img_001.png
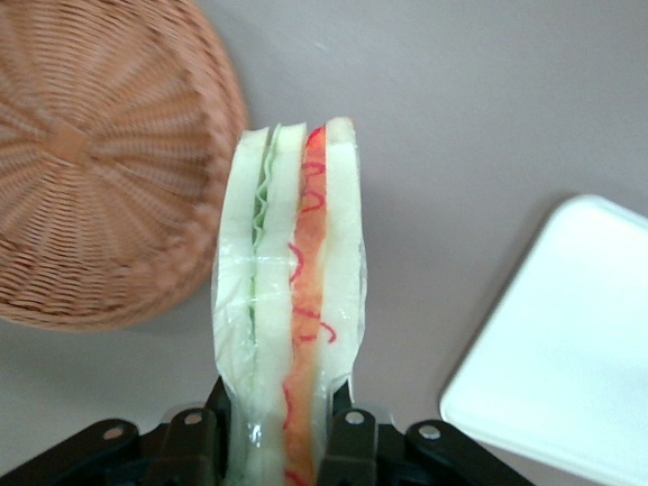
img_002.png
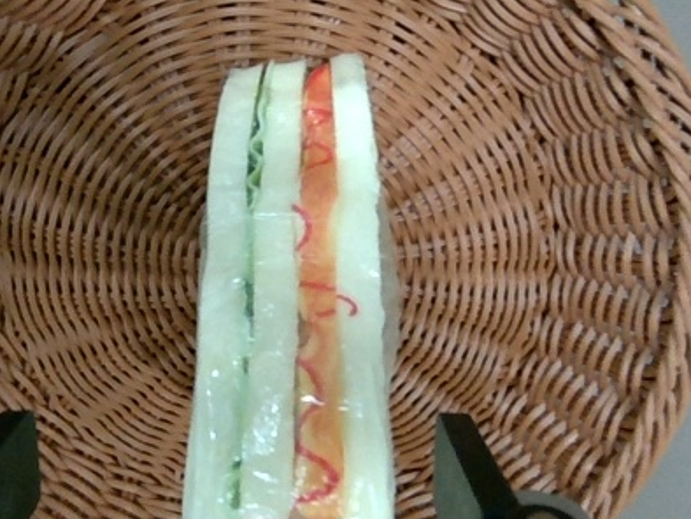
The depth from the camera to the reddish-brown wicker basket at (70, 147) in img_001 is 35 centimetres.
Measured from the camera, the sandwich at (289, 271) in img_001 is 13 centimetres away.
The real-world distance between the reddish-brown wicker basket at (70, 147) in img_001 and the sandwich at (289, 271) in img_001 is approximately 30 centimetres.
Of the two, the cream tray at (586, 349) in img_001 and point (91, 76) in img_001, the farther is the cream tray at (586, 349) in img_001.
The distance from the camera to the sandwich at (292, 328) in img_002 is 18 centimetres.
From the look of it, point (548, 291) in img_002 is 28 centimetres from the camera.
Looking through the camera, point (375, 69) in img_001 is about 35 centimetres away.
